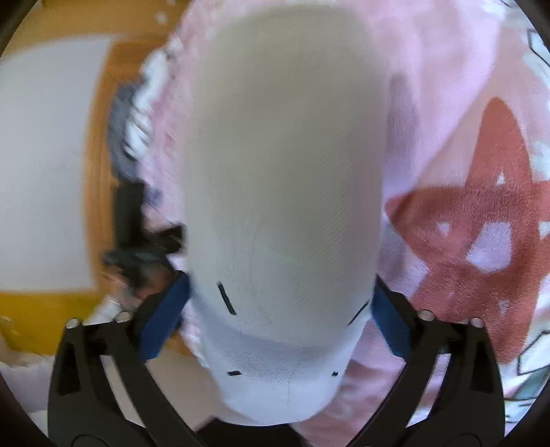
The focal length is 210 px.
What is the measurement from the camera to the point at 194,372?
1.119m

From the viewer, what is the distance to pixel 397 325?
74 millimetres

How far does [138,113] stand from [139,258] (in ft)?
3.350

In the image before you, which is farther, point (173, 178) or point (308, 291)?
point (173, 178)

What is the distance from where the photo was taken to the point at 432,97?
106mm

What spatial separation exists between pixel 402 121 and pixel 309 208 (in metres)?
0.116

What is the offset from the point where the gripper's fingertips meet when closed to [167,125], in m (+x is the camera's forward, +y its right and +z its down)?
(0.586, -0.420, -0.403)

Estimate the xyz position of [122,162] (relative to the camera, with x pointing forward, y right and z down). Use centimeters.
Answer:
(87.9, -78.0, -28.4)

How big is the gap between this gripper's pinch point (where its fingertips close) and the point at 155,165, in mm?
915

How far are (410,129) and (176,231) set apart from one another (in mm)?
244

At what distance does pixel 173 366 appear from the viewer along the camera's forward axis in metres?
1.168

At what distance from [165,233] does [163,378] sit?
5.205 feet

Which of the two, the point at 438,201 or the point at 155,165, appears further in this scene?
the point at 155,165

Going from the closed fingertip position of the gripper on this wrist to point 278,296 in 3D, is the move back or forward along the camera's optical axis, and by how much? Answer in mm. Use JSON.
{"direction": "back", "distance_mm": 33}

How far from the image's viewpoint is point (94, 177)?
3.223 ft

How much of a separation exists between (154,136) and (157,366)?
1.589m

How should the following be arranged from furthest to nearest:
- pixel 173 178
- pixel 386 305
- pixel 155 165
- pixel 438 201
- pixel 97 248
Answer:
pixel 97 248
pixel 155 165
pixel 173 178
pixel 438 201
pixel 386 305

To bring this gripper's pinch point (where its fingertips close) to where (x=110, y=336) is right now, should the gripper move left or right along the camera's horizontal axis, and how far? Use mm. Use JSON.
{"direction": "left", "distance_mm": 66}

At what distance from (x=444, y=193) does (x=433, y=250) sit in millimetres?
44

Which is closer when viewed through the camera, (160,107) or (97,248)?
(160,107)

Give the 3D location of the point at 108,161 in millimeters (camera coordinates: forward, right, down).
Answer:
(1025, -1049, -358)

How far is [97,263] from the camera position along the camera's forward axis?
3.438 ft

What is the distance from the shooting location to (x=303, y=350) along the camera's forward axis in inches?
3.91

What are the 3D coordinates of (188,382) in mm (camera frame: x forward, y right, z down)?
(1039, -579, 1125)

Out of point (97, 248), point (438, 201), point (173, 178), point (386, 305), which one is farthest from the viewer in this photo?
point (97, 248)

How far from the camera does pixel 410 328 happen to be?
6.5cm

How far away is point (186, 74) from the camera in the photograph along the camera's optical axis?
1.838 feet
